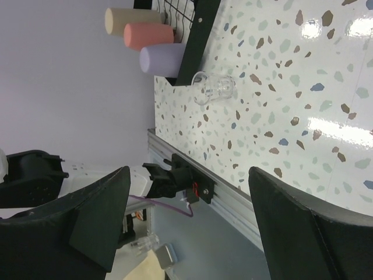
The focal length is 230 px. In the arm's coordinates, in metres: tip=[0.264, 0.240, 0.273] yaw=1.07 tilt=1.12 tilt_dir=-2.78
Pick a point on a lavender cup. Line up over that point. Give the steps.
Lavender cup: pixel (160, 58)
Where the gripper would land: (364, 129)
Error right in the image ≈ -0.336 m
Error up in the image ≈ 0.107 m
Image right, in the arm's axes = (cos(yaw), sin(yaw)) = (cos(1.07), sin(1.07)) = (0.480, 0.877)
Image up, in the arm's axes = (-sin(yaw), cos(yaw)) = (-0.877, 0.480)
Move = error right · image right + error up · image up = -0.336 · (0.480, 0.877) + 0.107 · (-0.877, 0.480) = (-0.255, -0.243) m
Target = tip + move = (0.264, 0.240) + (-0.255, -0.243) = (0.009, -0.003) m
Distance to move = √((-0.255)² + (-0.243)²) = 0.352 m
Already lined up (within 0.02 m)? 0.352 ≥ 0.02, so no
